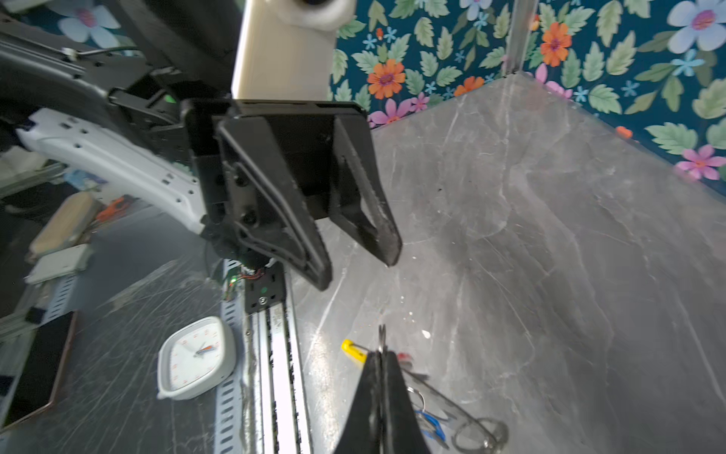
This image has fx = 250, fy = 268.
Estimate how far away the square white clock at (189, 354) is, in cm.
36.9
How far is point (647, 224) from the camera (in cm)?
40.8
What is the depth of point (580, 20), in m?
0.550
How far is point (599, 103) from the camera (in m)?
0.568
